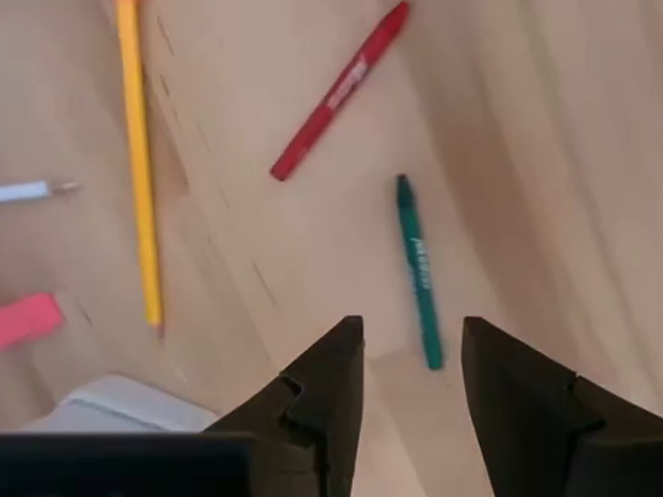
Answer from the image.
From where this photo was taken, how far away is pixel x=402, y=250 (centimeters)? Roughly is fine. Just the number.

20

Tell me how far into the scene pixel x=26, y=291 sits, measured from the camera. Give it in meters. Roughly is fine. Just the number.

0.26

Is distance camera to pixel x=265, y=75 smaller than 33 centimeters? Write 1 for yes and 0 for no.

1

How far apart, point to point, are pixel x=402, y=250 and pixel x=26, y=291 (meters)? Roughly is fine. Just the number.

0.20

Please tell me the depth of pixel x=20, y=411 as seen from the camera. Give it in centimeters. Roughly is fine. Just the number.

28

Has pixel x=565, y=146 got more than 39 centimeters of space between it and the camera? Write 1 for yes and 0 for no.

0

